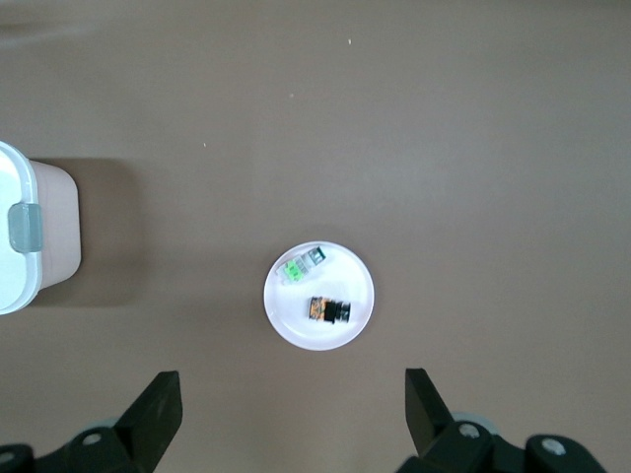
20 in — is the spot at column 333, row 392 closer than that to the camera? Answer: nope
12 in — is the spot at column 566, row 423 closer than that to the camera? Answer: nope
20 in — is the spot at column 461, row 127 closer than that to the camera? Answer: nope
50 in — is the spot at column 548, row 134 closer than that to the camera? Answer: yep
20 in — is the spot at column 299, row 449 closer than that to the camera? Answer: nope
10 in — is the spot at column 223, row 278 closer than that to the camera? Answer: nope
